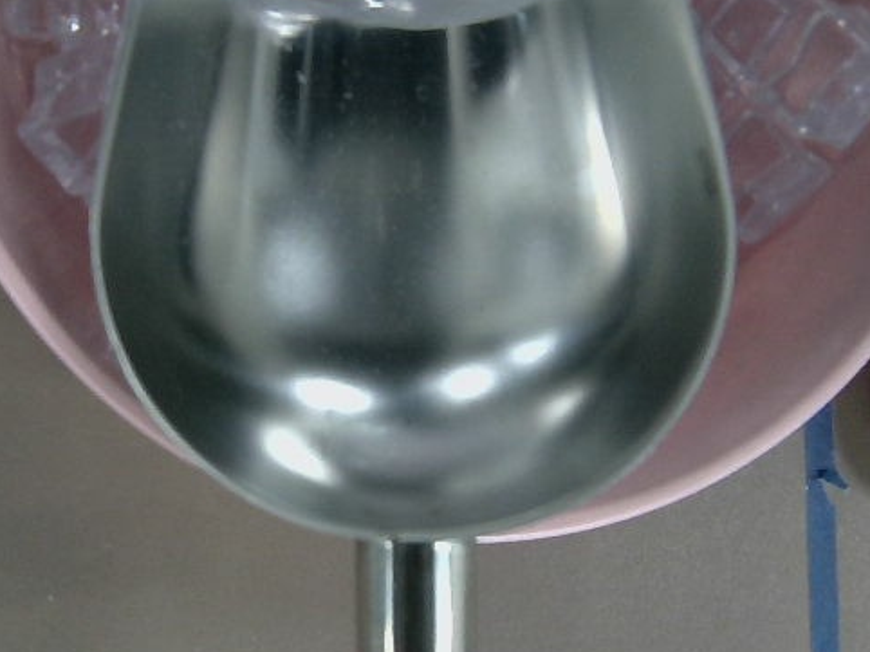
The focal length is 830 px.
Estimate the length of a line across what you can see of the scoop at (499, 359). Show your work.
True size ~ 8.9 cm
Opposite edges: (121, 359), (706, 359)
Size in pixels = 706 - 121 = 585 px
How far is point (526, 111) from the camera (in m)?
0.146
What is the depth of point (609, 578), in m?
0.255
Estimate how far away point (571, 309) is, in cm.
13.6
